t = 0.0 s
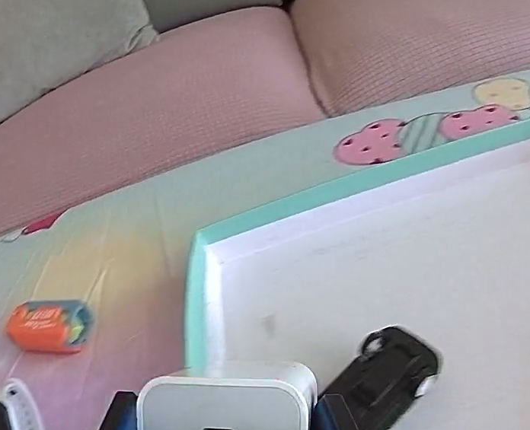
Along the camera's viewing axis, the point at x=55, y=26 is 76 cm out.
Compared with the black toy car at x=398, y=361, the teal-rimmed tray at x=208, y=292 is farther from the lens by 9 cm.
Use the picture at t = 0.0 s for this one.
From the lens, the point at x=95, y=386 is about 26 cm away.
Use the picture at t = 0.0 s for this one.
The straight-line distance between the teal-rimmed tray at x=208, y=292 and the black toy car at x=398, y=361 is 13 cm.
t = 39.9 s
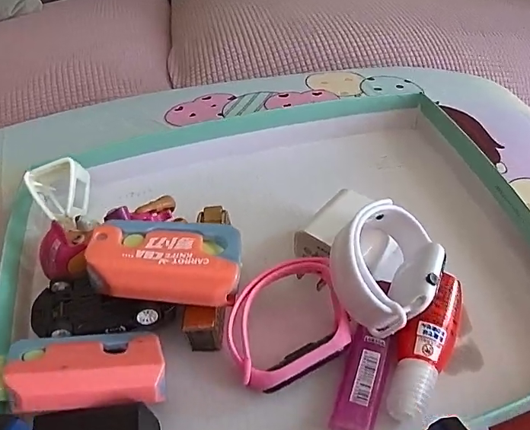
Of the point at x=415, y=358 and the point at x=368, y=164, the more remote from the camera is the point at x=368, y=164.
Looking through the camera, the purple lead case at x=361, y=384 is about 19 cm away.
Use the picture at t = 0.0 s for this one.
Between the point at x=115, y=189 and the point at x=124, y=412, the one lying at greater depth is the point at x=115, y=189.
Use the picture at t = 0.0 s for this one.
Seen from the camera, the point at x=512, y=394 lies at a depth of 18 cm.
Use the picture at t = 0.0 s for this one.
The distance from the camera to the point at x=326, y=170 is 34 cm.
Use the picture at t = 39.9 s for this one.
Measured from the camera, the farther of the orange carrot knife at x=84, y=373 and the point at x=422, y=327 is the point at x=422, y=327.
